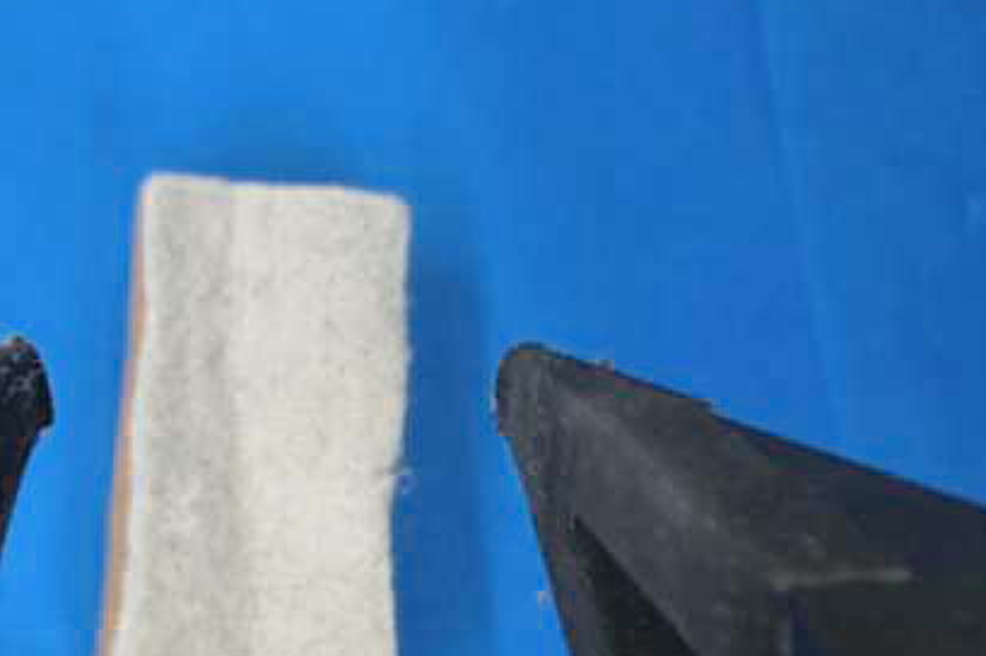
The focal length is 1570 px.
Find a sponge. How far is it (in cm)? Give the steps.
Pixel: (266, 367)
Opposite edges: (118, 445), (395, 467)
Size in pixels = √((395 - 118)² + (467 - 445)²) = 278 px
Actual size ≈ 5.5 cm
Depth = focal length · actual size / size in pixels = 1570 · 5.5 / 278 = 31.1 cm
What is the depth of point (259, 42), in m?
0.37
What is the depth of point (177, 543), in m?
0.30
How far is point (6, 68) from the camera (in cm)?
35.6
